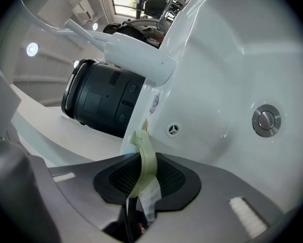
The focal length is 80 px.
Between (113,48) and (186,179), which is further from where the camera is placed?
(113,48)

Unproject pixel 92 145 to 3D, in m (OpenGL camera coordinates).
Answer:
(-0.300, -0.128, -0.337)

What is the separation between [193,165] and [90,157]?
1.252 feet

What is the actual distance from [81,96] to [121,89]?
1.020 ft

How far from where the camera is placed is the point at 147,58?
0.311 feet

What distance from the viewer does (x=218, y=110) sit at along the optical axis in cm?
11.1

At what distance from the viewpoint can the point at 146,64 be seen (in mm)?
100

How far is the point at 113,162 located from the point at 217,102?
6.81 inches

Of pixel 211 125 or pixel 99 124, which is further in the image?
pixel 99 124

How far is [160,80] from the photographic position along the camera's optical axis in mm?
123

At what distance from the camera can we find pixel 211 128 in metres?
0.118

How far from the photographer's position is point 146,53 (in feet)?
0.300

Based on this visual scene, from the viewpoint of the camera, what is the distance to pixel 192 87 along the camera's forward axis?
0.105 meters

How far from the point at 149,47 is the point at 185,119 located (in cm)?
12.8

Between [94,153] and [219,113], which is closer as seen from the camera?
[219,113]

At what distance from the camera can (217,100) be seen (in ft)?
0.353

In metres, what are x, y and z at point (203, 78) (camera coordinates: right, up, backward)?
(0.082, 0.067, -0.100)

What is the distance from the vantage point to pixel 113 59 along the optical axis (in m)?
0.097

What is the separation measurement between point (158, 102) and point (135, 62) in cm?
7.6

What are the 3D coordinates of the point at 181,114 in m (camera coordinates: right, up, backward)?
(0.047, 0.010, -0.116)

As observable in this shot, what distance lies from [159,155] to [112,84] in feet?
1.876

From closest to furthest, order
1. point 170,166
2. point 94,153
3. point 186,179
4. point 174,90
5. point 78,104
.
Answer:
point 186,179 < point 170,166 < point 174,90 < point 94,153 < point 78,104

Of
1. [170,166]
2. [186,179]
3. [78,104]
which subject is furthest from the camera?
[78,104]
